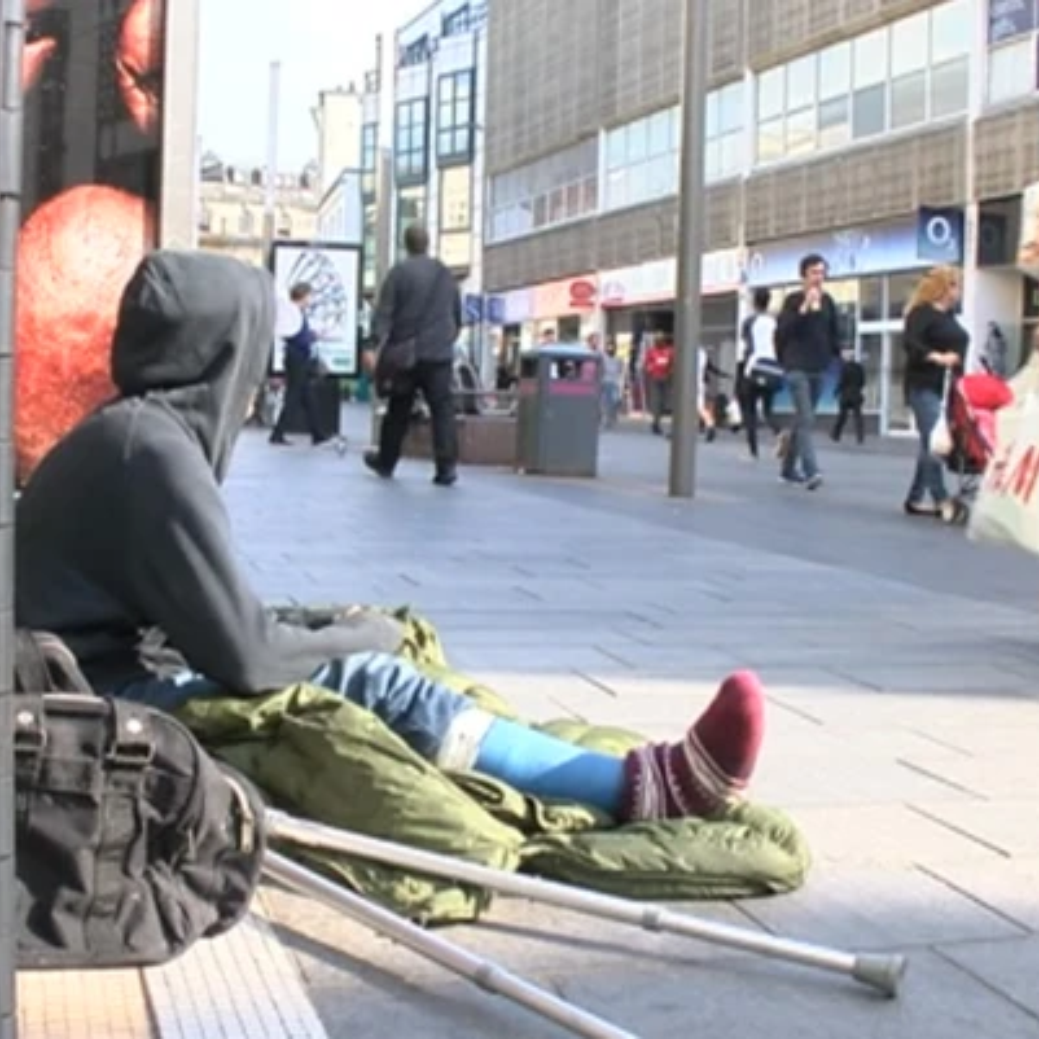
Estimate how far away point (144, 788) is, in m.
2.129
